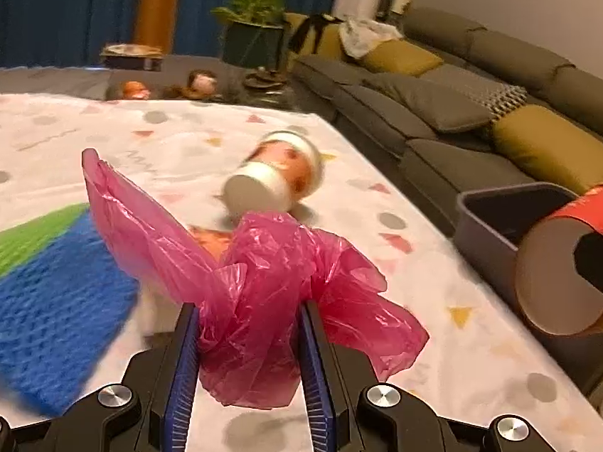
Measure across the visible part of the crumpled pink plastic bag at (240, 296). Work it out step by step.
Real size ≈ 5.7 cm
Edge pixels: (211, 396), (266, 212)
Size in the image = √((266 − 211)² + (396 − 212)²) = 192 px
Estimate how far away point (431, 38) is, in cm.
245.6
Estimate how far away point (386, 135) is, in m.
1.727
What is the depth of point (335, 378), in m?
0.081
